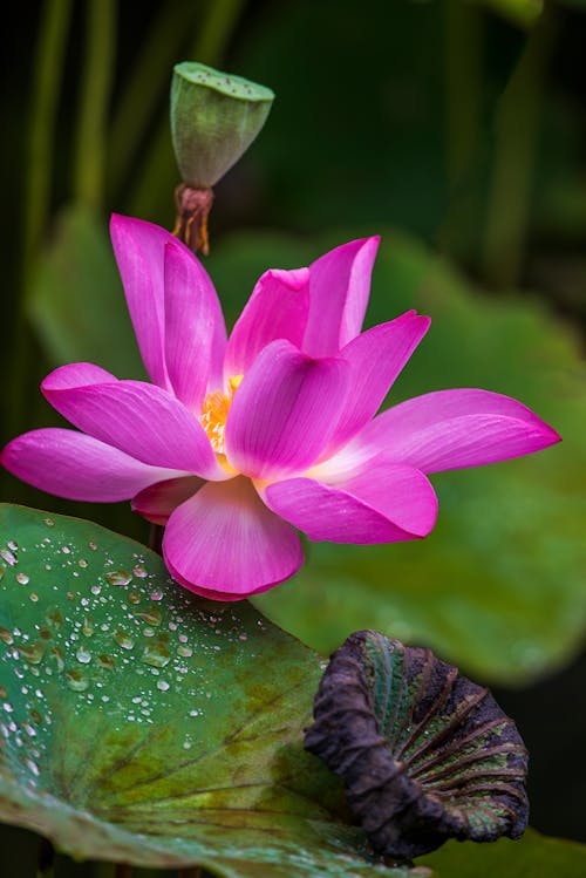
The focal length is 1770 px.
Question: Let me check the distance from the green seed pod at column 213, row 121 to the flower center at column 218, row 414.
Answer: 13.8 centimeters

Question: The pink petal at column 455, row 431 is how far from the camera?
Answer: 72.9 centimeters

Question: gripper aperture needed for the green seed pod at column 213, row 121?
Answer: 5.0 centimeters

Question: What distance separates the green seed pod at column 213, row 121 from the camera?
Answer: 75.8 centimeters

